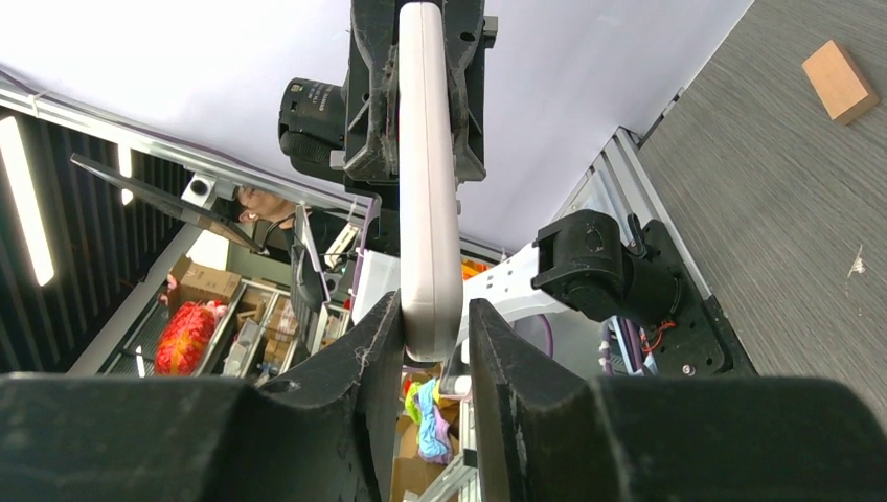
In the left-right direction, how far is the wooden block near <848, 96> from the fingers?
[1] left: 30.4 cm
[2] right: 30.4 cm
[2]

Estimate how much forward motion is left before the fingertips draw even with the wooden block near <848, 96>.
[1] 2.3 cm
[2] 22.2 cm
[3] 4.9 cm
[4] 10.4 cm
[2]

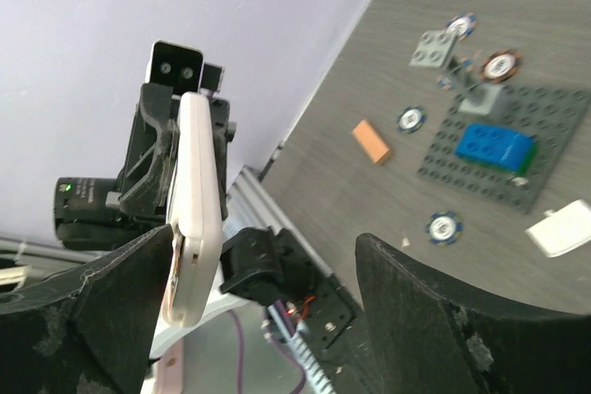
In the left-right direction, how far is the grey studded baseplate from the fingers?
[1] right: 27.6 cm
[2] left: 27.6 cm
[1]

Estimate how much forward motion is left before the fingertips draw even with the blue brick.
[1] 28.3 cm
[2] 6.4 cm
[3] 17.3 cm
[4] 10.5 cm
[3]

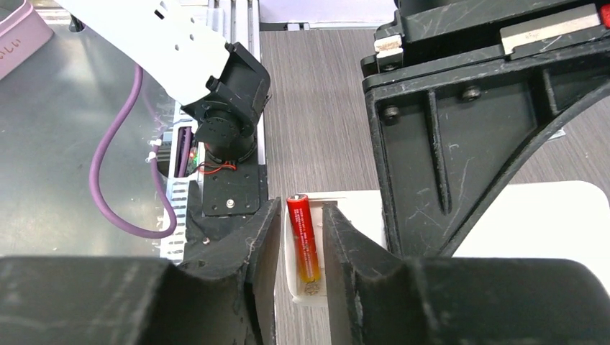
In the left-right direction, how far is the reddish-orange battery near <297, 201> from the fingers in cm?
Left: 0.1 cm

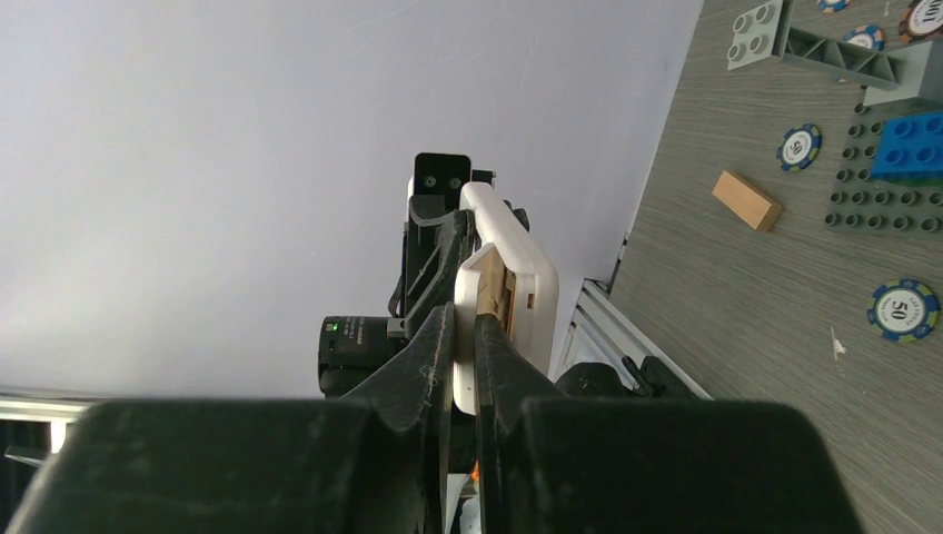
In the left-right direction, how far is the blue brick from the fingers?
[1] right: 24.7 cm
[2] left: 24.7 cm
[1]

